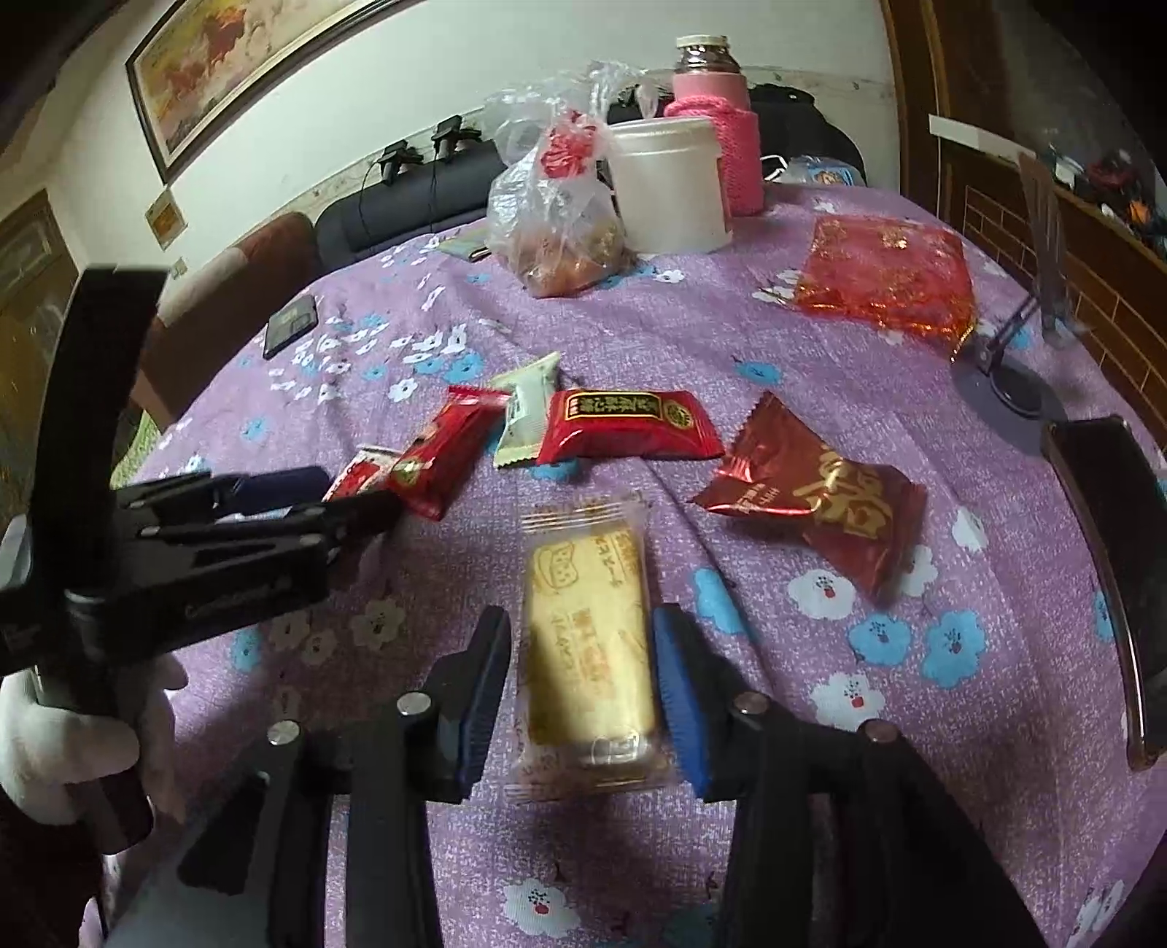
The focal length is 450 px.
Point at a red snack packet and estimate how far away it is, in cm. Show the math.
Location: (585, 423)
Opposite edges: (548, 427), (710, 421)
Apparent size = sqrt((710 - 548)**2 + (427 - 421)**2) = 162 px
Actual size ~ 6.3 cm
Depth = focal length * actual size / apparent size = 450 * 6.3 / 162 = 17.5 cm
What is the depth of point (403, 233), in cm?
119.9
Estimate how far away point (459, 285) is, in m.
0.324
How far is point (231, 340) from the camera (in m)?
1.096
